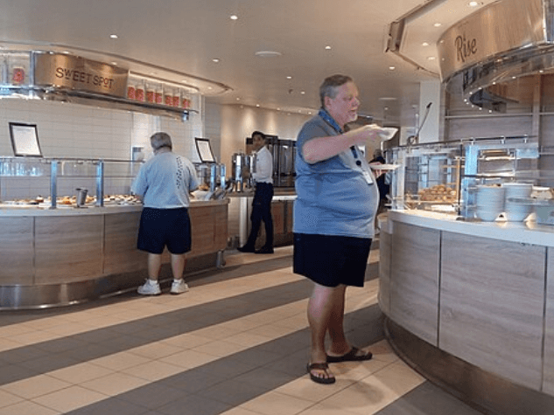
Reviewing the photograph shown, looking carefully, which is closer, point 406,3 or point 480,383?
point 480,383

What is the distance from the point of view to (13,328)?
4.70 meters

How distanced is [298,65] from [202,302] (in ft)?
11.3

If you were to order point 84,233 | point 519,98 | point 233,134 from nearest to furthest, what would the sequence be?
point 84,233 → point 519,98 → point 233,134

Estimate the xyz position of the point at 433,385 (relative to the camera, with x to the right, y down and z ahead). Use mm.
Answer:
(895, 1021, 3575)

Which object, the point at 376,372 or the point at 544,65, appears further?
the point at 544,65

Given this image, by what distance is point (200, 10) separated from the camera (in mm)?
5100

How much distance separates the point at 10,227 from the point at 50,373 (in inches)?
83.0

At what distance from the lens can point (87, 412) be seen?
3063 mm

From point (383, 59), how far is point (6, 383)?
17.8 ft

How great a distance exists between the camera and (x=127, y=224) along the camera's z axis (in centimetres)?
616

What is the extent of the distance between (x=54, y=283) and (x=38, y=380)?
208 cm

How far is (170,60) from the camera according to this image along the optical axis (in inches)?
296

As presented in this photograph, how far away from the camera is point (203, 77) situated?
8.87 m

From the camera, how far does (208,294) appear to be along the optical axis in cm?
612

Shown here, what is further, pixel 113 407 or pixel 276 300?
pixel 276 300

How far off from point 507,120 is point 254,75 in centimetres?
355

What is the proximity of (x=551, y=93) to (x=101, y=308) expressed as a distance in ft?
20.6

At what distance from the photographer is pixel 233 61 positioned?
24.7ft

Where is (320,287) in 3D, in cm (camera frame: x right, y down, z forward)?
(25, 46, 361)

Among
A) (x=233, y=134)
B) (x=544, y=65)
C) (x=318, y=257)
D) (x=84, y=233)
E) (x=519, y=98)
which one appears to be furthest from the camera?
(x=233, y=134)

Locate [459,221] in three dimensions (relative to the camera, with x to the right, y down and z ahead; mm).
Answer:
(992, 75, 3376)

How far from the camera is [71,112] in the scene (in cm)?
868
